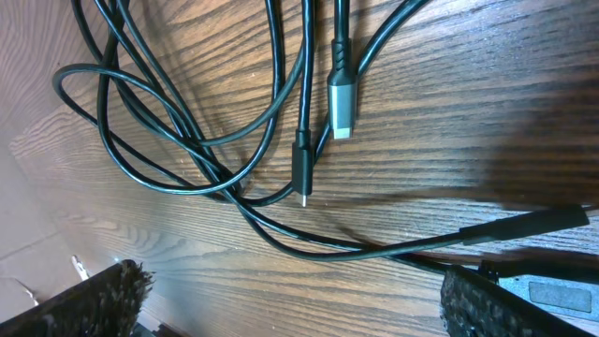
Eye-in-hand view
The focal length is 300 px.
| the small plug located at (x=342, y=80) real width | 1.1 cm |
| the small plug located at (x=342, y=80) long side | 3.9 cm |
